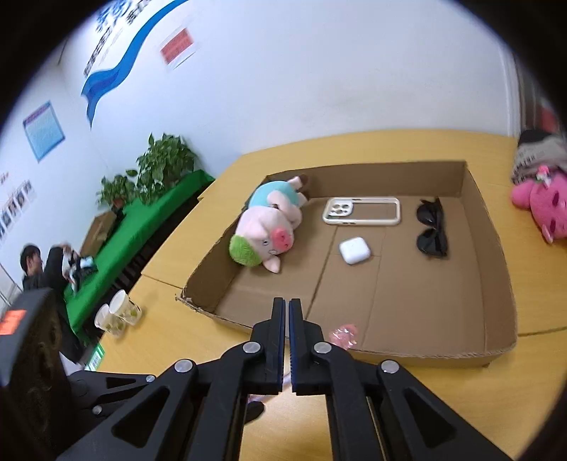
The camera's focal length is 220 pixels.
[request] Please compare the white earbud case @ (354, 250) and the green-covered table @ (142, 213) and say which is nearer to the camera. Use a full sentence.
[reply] Depth-wise, of the white earbud case @ (354, 250) and the green-covered table @ (142, 213), the nearer is the white earbud case.
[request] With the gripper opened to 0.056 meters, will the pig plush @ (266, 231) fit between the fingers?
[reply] no
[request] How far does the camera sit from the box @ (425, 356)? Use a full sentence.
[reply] The photo places the box @ (425, 356) at a depth of 0.140 meters.
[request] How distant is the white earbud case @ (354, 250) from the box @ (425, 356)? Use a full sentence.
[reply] The straight-line distance between the box @ (425, 356) and the white earbud case @ (354, 250) is 0.210 meters.
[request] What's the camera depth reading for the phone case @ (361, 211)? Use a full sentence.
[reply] From where the picture was taken, the phone case @ (361, 211) is about 0.410 meters away.
